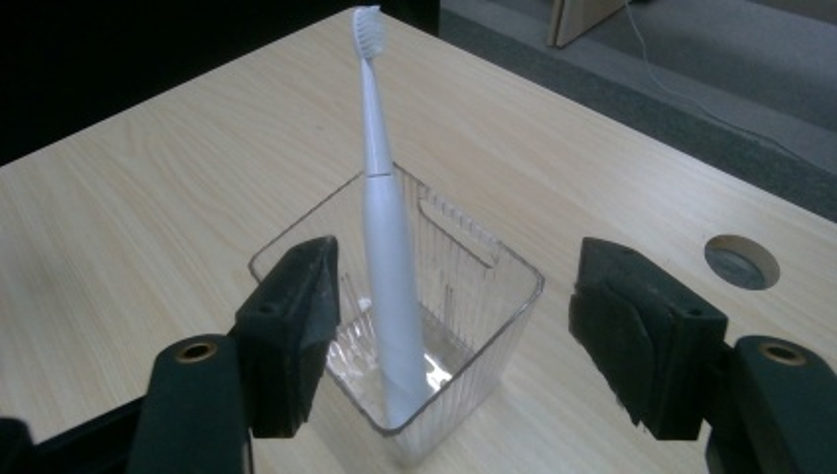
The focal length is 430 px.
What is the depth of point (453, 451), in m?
0.248
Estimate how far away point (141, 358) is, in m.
0.293
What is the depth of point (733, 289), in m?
0.303
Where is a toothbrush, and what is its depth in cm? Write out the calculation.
Pixel: (395, 320)
Endpoints: (364, 219), (403, 214)
Size in pixels = sqrt((403 - 364)^2 + (219 - 214)^2) = 39 px
True size ≈ 2.0 cm
Distance = focal length * true size / size in pixels = 430 * 2.0 / 39 = 22.1 cm
